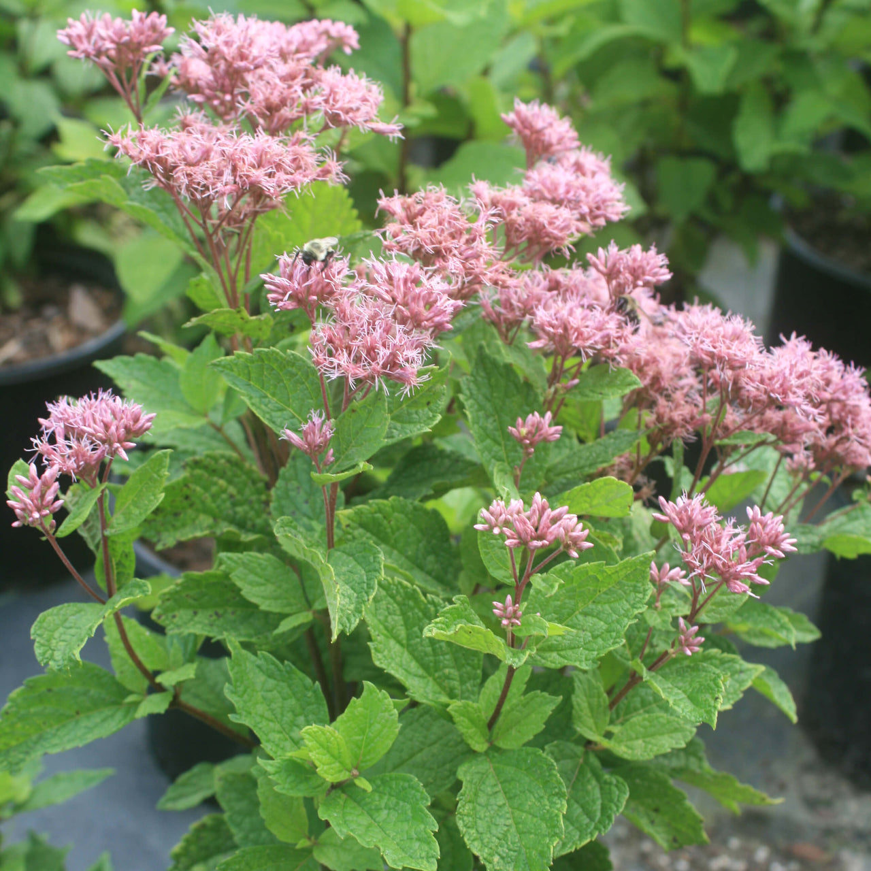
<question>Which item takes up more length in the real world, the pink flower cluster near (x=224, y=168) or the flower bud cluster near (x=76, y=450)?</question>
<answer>Of the two objects, the pink flower cluster near (x=224, y=168) and the flower bud cluster near (x=76, y=450), the larger is the pink flower cluster.</answer>
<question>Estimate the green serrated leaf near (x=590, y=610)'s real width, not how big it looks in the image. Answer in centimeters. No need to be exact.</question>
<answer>The breadth of the green serrated leaf near (x=590, y=610) is about 5 cm.</answer>
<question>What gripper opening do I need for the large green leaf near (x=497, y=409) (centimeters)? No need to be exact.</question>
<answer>The width across the large green leaf near (x=497, y=409) works out to 4 cm.</answer>
